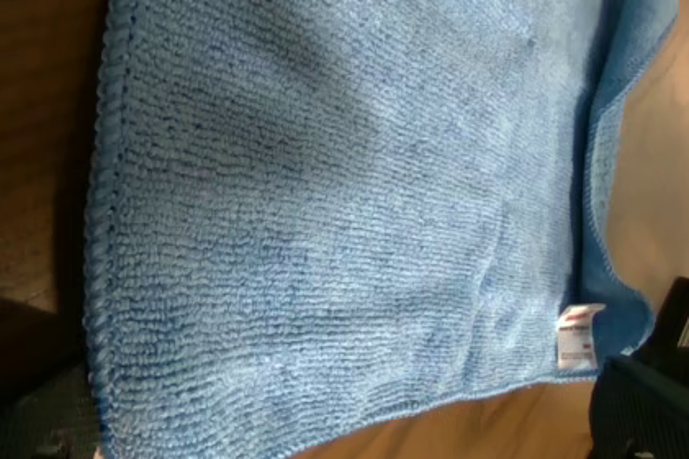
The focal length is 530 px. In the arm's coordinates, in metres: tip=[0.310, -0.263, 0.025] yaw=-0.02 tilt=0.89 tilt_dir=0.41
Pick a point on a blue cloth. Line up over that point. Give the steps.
Blue cloth: pixel (380, 51)
Where the gripper would land: (232, 332)
Error right in the picture ≈ 0.050 m
Error up in the picture ≈ 0.064 m
Picture right, in the arm's axes = (cos(yaw), sin(yaw)) = (cos(-0.02), sin(-0.02)) = (1.000, -0.020)
Picture up, in the arm's axes = (-sin(yaw), cos(yaw)) = (0.020, 1.000)
Move = error right × picture right + error up × picture up = 0.050 × (1.000, -0.020) + 0.064 × (0.020, 1.000) = (0.051, 0.063) m
New position = tip + move = (0.310, -0.263) + (0.051, 0.063) = (0.361, -0.200) m
Length of the move = √(0.051² + 0.063²) = 0.081 m
Lined up already (within 0.02 m)? 0.081 ≥ 0.02, so no
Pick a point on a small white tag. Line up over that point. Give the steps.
Small white tag: pixel (576, 356)
Where the gripper would land: (232, 332)
Error right in the picture ≈ 0.198 m
Error up in the picture ≈ -0.069 m
Picture right, in the arm's axes = (cos(yaw), sin(yaw)) = (cos(-0.02), sin(-0.02)) = (1.000, -0.020)
Picture up, in the arm's axes = (-sin(yaw), cos(yaw)) = (0.020, 1.000)
Move = error right × picture right + error up × picture up = 0.198 × (1.000, -0.020) + (-0.069) × (0.020, 1.000) = (0.197, -0.073) m
New position = tip + move = (0.310, -0.263) + (0.197, -0.073) = (0.507, -0.336) m
Length of the move = √(0.197² + (-0.073)²) = 0.210 m
Lined up already (within 0.02 m)? 0.210 ≥ 0.02, so no
